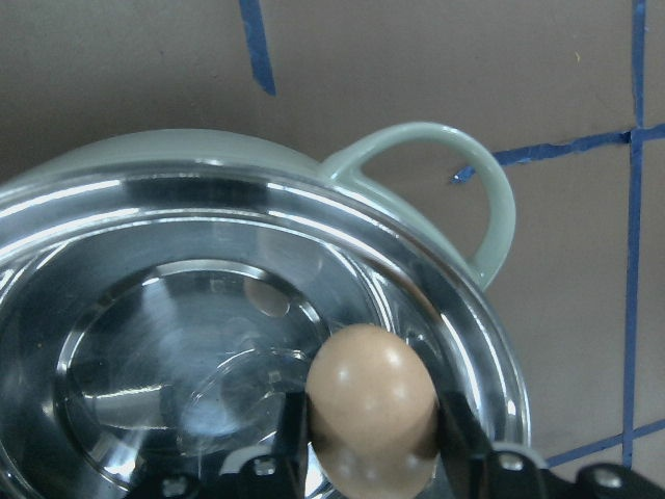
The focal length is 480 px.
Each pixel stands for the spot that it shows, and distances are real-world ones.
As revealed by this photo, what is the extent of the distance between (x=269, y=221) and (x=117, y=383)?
17.4 cm

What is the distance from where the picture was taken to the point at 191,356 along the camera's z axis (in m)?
0.268

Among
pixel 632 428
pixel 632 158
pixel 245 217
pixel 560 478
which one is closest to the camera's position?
pixel 560 478

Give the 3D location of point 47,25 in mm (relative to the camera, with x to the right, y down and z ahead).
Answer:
(-132, -102, 217)

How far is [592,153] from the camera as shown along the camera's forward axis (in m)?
0.303

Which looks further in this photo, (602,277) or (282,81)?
(602,277)

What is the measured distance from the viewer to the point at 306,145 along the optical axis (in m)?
0.258

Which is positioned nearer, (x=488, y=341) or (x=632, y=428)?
(x=488, y=341)

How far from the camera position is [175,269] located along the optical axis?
24.9 cm

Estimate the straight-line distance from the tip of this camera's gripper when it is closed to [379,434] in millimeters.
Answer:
21

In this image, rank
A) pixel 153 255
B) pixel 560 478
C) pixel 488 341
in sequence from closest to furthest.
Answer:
pixel 560 478 < pixel 488 341 < pixel 153 255

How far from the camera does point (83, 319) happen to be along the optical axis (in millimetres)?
245

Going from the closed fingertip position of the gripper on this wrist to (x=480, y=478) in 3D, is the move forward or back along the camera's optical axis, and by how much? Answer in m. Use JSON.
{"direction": "back", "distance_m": 0.047}

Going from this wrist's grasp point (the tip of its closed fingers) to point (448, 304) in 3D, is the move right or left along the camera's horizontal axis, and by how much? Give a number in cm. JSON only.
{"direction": "right", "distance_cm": 2.8}

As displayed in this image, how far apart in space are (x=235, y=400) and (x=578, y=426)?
0.834 feet

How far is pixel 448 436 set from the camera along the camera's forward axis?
14.0 cm

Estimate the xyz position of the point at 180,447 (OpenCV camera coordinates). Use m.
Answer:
(-0.090, 0.114, 0.276)

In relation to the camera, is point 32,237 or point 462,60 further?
point 462,60

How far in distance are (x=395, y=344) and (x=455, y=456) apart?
1.51 inches

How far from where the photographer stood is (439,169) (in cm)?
28.0

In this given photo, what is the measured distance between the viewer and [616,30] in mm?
286

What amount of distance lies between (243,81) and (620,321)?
30.1cm

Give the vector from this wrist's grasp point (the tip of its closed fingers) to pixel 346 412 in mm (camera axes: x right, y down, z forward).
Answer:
(-9, -10, -18)

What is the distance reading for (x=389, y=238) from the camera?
0.513 ft

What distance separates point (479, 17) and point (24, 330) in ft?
0.919

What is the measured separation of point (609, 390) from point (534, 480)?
30.0 cm

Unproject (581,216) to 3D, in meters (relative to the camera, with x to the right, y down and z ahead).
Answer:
(0.159, -0.021, 0.312)
